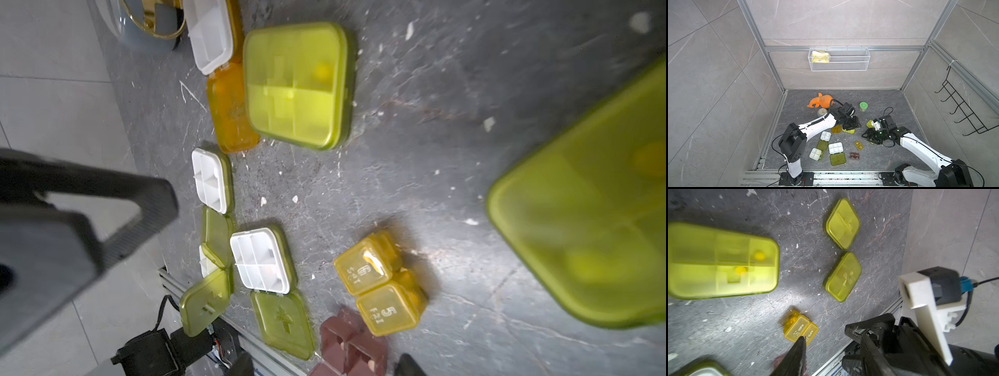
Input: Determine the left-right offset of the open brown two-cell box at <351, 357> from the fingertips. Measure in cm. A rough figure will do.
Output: 2 right
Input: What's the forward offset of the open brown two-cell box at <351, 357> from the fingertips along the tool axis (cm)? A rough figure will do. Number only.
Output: 8
